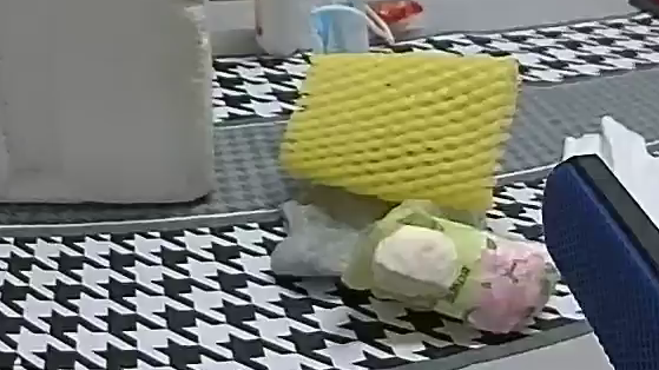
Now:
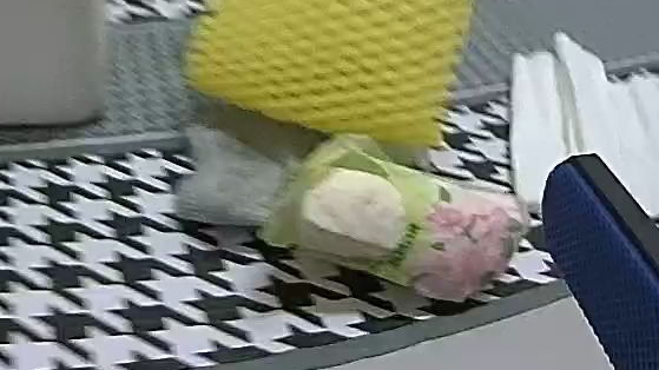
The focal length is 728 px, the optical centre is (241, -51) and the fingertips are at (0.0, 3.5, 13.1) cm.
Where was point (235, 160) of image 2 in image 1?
[322, 228]
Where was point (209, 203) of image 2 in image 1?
[299, 261]
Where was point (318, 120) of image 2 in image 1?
[390, 192]
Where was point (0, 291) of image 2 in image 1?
[126, 330]
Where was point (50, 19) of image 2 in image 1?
[165, 117]
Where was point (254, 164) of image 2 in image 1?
[337, 230]
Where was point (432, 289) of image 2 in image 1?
[482, 321]
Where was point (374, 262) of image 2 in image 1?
[433, 298]
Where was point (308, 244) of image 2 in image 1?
[380, 286]
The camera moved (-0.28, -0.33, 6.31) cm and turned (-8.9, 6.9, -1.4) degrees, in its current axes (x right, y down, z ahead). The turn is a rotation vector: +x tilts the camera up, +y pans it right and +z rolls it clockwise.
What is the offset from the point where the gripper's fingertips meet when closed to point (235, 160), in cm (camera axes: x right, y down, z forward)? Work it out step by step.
In image 1: (322, 228)
Lens distortion: too large to triangulate
Depth by eye ≈ 27.9 cm
Right of the camera ≈ -0.3 cm
Down from the camera ≈ 8.3 cm
Offset = (right, down, depth) − fingertips = (-0.3, 8.3, 27.9) − (0.0, 3.5, 13.1) = (-0.3, 4.8, 14.8) cm
Between the fingers? no
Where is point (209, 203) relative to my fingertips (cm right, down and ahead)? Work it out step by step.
In image 1: (299, 261)
Lens distortion: too large to triangulate
Depth by eye ≈ 24.7 cm
Right of the camera ≈ -1.1 cm
Down from the camera ≈ 9.0 cm
Offset = (right, down, depth) − fingertips = (-1.1, 9.0, 24.7) − (0.0, 3.5, 13.1) = (-1.1, 5.5, 11.6) cm
Between the fingers? no
